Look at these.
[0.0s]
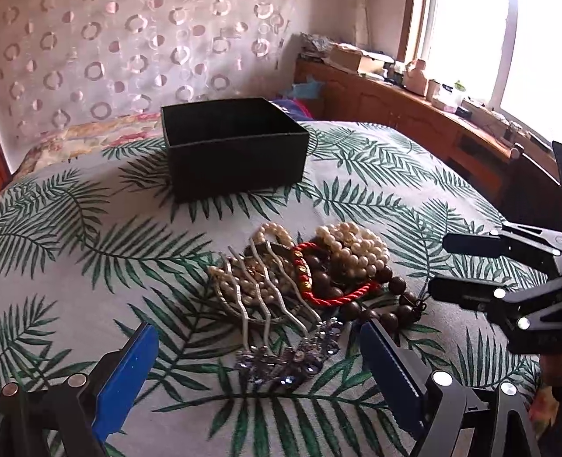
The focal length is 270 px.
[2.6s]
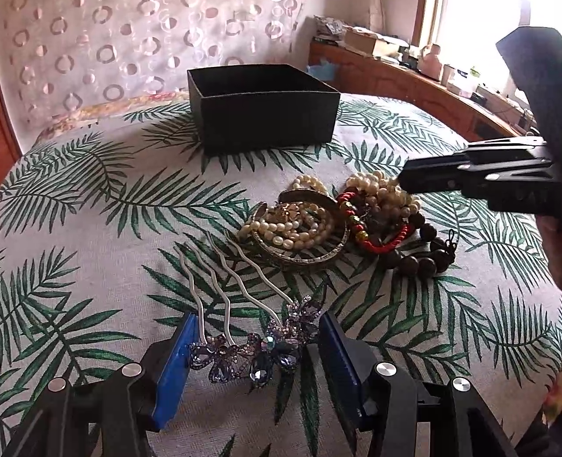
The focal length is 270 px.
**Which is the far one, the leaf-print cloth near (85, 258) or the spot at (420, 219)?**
the spot at (420, 219)

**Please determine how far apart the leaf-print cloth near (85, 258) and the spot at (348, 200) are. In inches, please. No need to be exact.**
7 inches

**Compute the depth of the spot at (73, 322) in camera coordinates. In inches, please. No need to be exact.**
4 inches

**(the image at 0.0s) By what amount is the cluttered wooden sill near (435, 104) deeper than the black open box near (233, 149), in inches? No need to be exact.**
38 inches

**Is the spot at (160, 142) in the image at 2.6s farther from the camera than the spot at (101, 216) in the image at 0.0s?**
yes

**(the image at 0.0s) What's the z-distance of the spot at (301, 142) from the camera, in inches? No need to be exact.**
9 inches

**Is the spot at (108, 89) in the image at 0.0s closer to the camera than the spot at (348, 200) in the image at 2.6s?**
no

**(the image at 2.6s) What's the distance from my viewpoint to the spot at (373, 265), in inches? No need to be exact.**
6 inches

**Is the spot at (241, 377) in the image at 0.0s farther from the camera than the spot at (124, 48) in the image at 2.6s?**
no

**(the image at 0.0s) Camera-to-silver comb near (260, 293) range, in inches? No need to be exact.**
6 inches

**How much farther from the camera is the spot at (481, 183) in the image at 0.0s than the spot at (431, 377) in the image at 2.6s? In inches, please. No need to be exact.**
35 inches

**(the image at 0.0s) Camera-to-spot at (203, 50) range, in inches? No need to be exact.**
64 inches

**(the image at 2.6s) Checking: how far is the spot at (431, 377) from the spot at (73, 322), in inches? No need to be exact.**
8 inches

